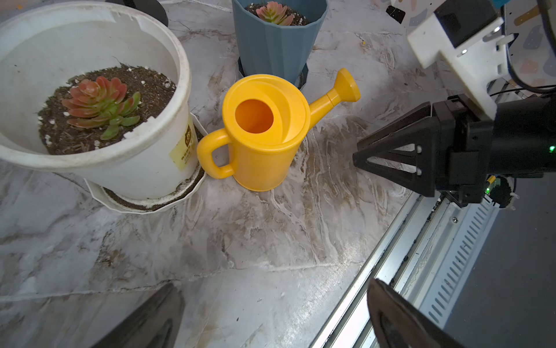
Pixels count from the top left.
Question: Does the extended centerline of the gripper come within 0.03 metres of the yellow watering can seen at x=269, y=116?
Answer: No.

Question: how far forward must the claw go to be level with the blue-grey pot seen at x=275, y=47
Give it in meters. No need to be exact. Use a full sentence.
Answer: Projected onto the approach axis, the distance from the fingertips to the blue-grey pot seen at x=275, y=47 comes to 0.25 metres.

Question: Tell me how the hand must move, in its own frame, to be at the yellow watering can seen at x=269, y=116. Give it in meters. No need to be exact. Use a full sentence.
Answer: The TCP reaches the yellow watering can seen at x=269, y=116 after a tool-frame translation of 0.01 metres left, 0.05 metres up and 0.16 metres forward.

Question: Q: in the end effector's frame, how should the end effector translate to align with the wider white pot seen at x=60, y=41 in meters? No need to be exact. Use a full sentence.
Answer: The sideways and vertical offset from the gripper's axis to the wider white pot seen at x=60, y=41 is 0.20 metres left and 0.12 metres up.

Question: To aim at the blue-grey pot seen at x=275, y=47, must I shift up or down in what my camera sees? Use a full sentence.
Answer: In my own camera frame, to point at the blue-grey pot seen at x=275, y=47 I have to go up.

